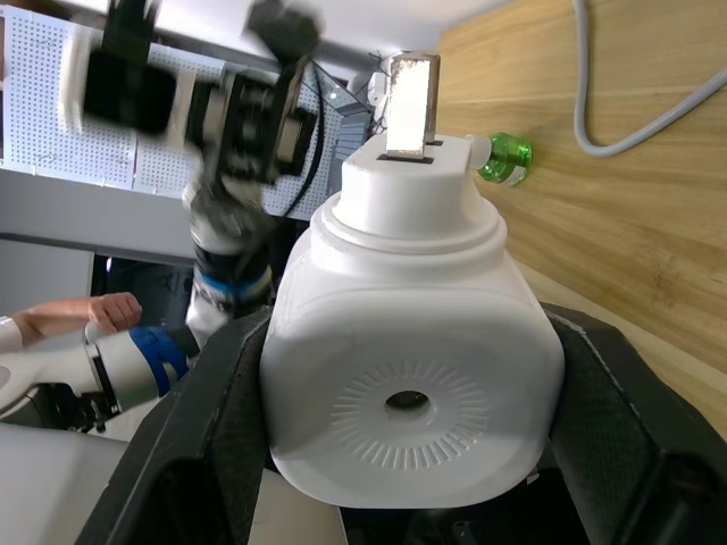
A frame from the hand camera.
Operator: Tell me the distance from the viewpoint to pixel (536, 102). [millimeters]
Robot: Its depth is about 390mm.
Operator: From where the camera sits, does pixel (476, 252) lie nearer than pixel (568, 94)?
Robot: yes
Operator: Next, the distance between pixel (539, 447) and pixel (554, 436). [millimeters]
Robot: About 4mm.
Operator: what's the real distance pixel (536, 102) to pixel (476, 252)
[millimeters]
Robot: roughly 371mm
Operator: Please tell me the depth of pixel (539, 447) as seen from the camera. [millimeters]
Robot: Depth: 86mm.
